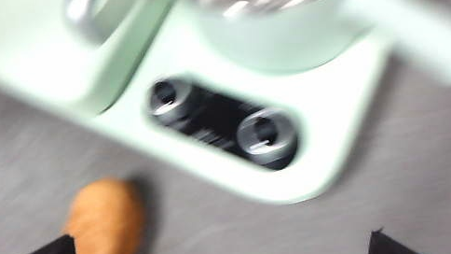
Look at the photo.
**Question:** Is the potato @ column 106, row 233 at a distance of less than 20 in from the tips of the gripper fingers? Answer yes or no.
**Answer:** yes

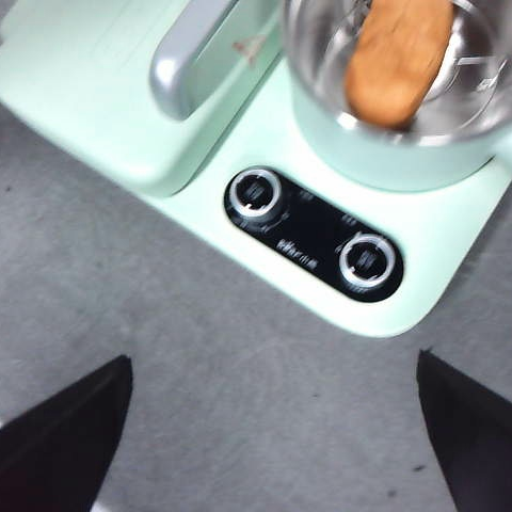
**Question:** Is the orange-brown potato @ column 397, row 54 at a distance of less than 5 in from the tips of the gripper fingers? Answer yes or no.
**Answer:** no

